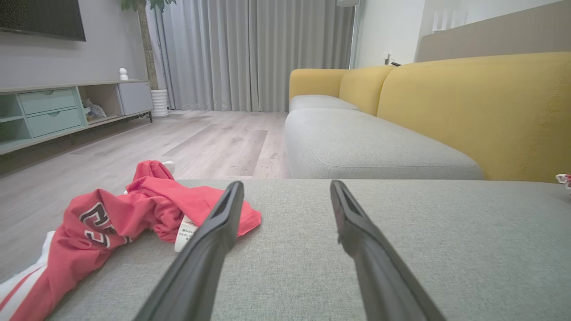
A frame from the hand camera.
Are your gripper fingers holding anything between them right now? No, they're empty.
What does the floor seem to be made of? Wood or wood-look planks
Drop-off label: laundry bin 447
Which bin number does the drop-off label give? The label gives bin number 447.
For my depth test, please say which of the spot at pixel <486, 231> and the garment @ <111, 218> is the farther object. The spot at pixel <486, 231> is the farther one.
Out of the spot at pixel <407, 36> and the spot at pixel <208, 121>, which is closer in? Closer: the spot at pixel <407, 36>
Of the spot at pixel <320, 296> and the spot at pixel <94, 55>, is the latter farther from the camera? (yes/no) yes
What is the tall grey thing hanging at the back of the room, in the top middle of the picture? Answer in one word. Curtain
